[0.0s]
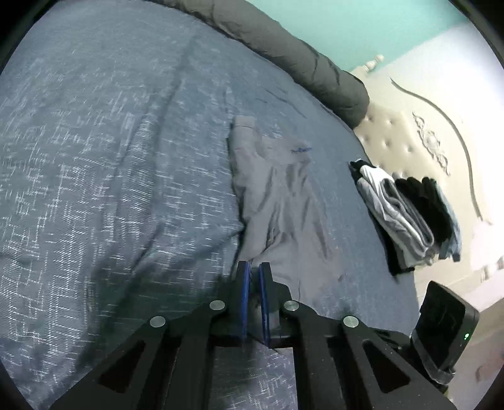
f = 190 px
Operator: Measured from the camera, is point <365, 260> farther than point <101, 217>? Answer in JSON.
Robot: {"answer": true}
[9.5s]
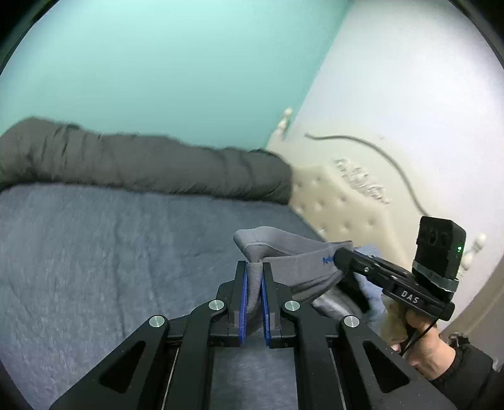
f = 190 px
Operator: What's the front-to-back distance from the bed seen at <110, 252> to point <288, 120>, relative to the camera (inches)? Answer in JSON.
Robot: {"answer_in": 32.4}
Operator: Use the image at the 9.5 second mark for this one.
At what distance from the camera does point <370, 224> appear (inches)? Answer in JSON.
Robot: {"answer_in": 31.8}
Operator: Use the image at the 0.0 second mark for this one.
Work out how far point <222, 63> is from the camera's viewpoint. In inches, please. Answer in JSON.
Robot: {"answer_in": 12.4}
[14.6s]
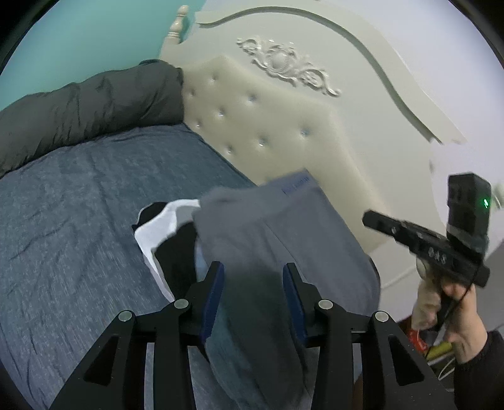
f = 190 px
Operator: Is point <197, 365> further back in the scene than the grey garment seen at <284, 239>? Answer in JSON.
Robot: {"answer": true}
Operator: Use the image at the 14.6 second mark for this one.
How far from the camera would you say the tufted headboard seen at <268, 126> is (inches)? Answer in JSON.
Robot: {"answer_in": 20.0}
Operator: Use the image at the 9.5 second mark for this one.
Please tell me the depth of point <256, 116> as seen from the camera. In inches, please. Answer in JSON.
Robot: {"answer_in": 46.4}
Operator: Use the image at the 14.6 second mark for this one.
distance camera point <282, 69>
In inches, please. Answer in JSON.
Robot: {"answer_in": 16.4}
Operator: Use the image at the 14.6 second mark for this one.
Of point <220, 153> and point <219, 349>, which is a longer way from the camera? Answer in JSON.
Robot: {"answer": "point <220, 153>"}
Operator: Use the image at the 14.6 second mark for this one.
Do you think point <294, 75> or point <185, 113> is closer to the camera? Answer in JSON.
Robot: {"answer": "point <294, 75>"}
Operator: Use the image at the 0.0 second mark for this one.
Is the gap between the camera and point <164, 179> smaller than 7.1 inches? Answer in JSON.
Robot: {"answer": true}
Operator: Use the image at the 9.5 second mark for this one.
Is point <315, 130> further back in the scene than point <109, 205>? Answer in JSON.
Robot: {"answer": true}
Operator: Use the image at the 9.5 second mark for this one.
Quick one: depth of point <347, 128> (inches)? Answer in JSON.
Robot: {"answer_in": 34.7}
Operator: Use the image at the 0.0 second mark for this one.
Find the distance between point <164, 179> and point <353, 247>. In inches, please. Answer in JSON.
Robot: {"answer_in": 13.4}
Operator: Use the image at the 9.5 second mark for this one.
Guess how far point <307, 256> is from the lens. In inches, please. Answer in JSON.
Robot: {"answer_in": 7.1}
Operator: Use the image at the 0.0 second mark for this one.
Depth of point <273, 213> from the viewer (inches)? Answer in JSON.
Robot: {"answer_in": 7.9}
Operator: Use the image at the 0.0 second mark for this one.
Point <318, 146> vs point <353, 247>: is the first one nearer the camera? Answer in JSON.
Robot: {"answer": false}
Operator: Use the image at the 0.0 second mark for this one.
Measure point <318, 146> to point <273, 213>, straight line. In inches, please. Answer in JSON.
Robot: {"answer_in": 13.4}
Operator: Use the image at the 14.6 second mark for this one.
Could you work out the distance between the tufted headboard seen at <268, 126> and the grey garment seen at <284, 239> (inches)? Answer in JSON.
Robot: {"answer_in": 16.7}
